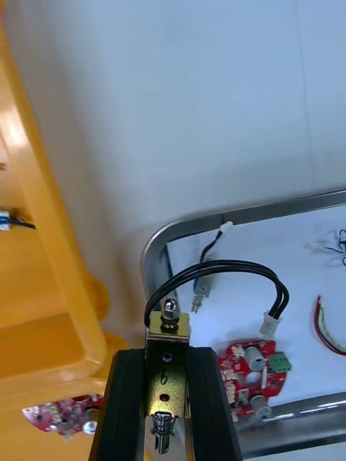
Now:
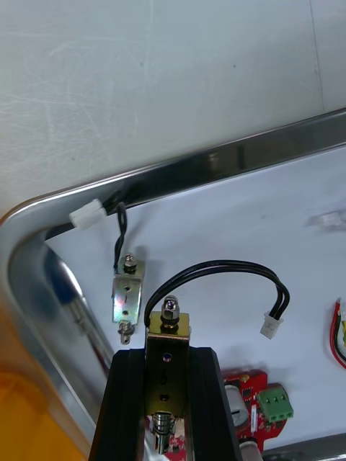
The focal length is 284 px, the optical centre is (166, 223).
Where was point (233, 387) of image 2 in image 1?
[255, 348]
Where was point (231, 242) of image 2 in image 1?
[263, 254]
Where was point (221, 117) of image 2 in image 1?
[266, 188]
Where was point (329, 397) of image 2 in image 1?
[312, 365]
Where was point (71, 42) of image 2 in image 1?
[201, 146]
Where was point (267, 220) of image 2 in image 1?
[283, 243]
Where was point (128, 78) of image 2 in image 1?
[224, 165]
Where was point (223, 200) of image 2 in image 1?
[261, 230]
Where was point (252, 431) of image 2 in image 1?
[262, 387]
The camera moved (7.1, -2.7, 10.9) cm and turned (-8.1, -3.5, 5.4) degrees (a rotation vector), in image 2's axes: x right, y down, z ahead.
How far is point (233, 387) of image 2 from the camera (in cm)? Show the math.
In image 1: (255, 348)
Lens distortion: small
Without the rotation = (255, 348) rotated by (8.1, 3.5, -5.4) degrees = (279, 295)
Shift in y = 295 − 387 = -92 px
Pixels from centre = 295 − 223 = 72 px
Depth = (focal length × move down − pixels from centre × move ahead) ÷ shift = (284 × (-2.7) − 72 × 10.9) ÷ (-92) = (-766.8 − 784.8) ÷ (-92) = -1551.6 ÷ (-92) = 16.9 cm
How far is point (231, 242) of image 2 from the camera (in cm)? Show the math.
In image 1: (263, 254)
Lens distortion: small
Without the rotation = (263, 254) rotated by (8.1, 3.5, -5.4) degrees = (283, 204)
Shift in x = 283 − 231 = 52 px
Pixels from centre = 283 − 166 = 117 px
Depth = (focal length × move right − pixels from centre × move ahead) ÷ shift = (284 × 7.1 − 117 × 10.9) ÷ 52 = (2016.4 − 1275.3) ÷ 52 = 741.1 ÷ 52 = 14.3 cm
